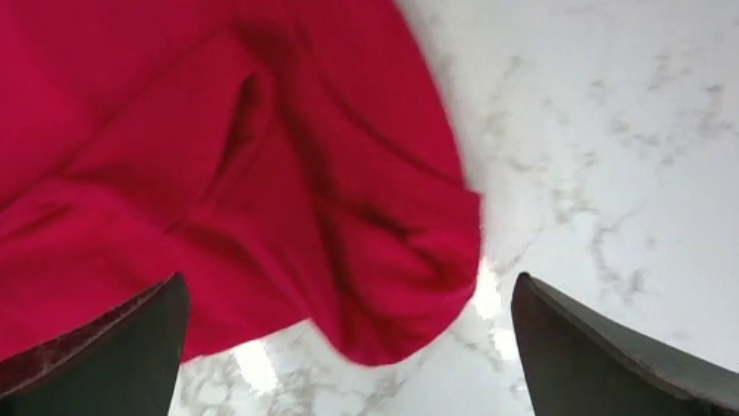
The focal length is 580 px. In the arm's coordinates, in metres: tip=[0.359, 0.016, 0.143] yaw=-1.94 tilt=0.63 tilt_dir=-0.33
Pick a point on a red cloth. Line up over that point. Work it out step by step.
Red cloth: at (156, 76)
Going straight down, the gripper lands at: (357, 194)
Error right in the picture ≈ -0.091 m
Error up in the picture ≈ 0.055 m
Picture right, in the arm's axes = (cos(yaw), sin(yaw)) = (cos(-1.94), sin(-1.94)) = (-0.361, -0.933)
Picture up, in the arm's axes = (-sin(yaw), cos(yaw)) = (0.933, -0.361)
Move = error right × picture right + error up × picture up = -0.091 × (-0.361, -0.933) + 0.055 × (0.933, -0.361) = (0.084, 0.065) m
New position = tip + move = (0.359, 0.016) + (0.084, 0.065) = (0.443, 0.081) m
Distance to move = √(0.084² + 0.065²) = 0.106 m
Lined up already (within 0.02 m)? 0.106 ≥ 0.02, so no
